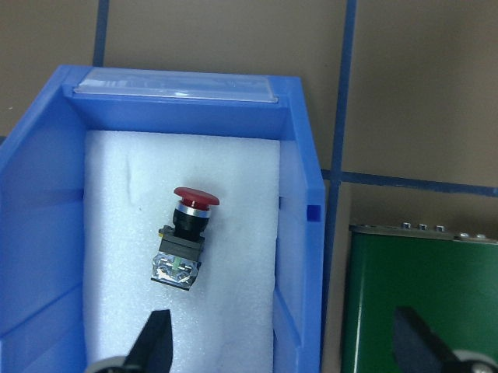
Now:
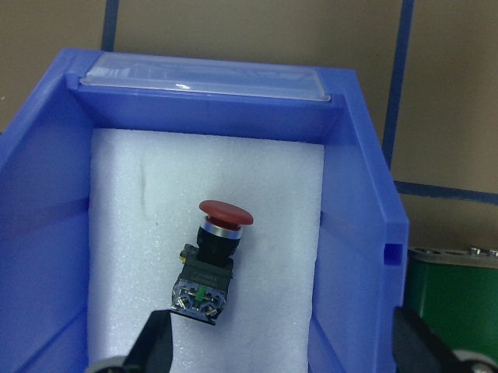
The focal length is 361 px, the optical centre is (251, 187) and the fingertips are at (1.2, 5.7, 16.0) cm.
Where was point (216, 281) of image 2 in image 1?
[189, 253]
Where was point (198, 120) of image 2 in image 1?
[173, 122]
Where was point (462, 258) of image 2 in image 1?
[395, 230]
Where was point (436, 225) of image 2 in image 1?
[382, 209]
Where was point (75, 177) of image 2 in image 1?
[71, 171]
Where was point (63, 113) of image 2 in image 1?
[60, 117]
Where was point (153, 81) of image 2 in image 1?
[134, 89]
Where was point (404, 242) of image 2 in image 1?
[321, 203]
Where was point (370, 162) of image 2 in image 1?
[302, 147]
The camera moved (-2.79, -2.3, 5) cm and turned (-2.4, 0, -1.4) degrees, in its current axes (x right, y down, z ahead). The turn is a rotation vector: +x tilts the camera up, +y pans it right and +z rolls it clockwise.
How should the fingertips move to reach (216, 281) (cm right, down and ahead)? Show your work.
Match in image 1: (189, 253)
Lens distortion: small
Corrected for the turn = (189, 253) rotated by (2.4, 0, 1.4) degrees = (188, 236)
Parallax in y = 236 - 281 = -45 px
Pixels from centre = 236 - 187 = 49 px
Depth = (focal length * move down - pixels from centre * move ahead) / parallax = (361 * (-2.3) - 49 * 5) / (-45) = (-830.3 - 245) / (-45) = -1075.3 / (-45) = 23.9 cm
Right of the camera = (x - centre x) * depth / focal length = (216 - 251) * 23.9 / 361 = -2.3 cm
Down from the camera = (y - centre y) * depth / focal length = (281 - 187) * 23.9 / 361 = 6.2 cm
From the fingertips = (right, down, depth) - fingertips = (-2.3, 6.2, 23.9) - (1.2, 5.7, 16.0) = (-3.5, 0.5, 7.9) cm
Would closing now pinch that exact spot? no
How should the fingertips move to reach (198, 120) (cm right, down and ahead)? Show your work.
Match in image 1: (173, 122)
Lens distortion: small
Corrected for the turn = (173, 122) rotated by (2.4, 0, 1.4) degrees = (174, 104)
Parallax in x = 174 - 198 = -24 px
Pixels from centre = 174 - 251 = -77 px
Depth = (focal length * move right - pixels from centre * move ahead) / parallax = (361 * (-2.79) - (-77) * 5) / (-24) = (-1007.19 - (-385)) / (-24) = -622.19 / (-24) = 25.9 cm
Right of the camera = (x - centre x) * depth / focal length = (198 - 251) * 25.9 / 361 = -3.8 cm
Down from the camera = (y - centre y) * depth / focal length = (120 - 187) * 25.9 / 361 = -4.8 cm
From the fingertips = (right, down, depth) - fingertips = (-3.8, -4.8, 25.9) - (1.2, 5.7, 16.0) = (-5.0, -10.5, 9.9) cm
Would closing now pinch that exact spot? no
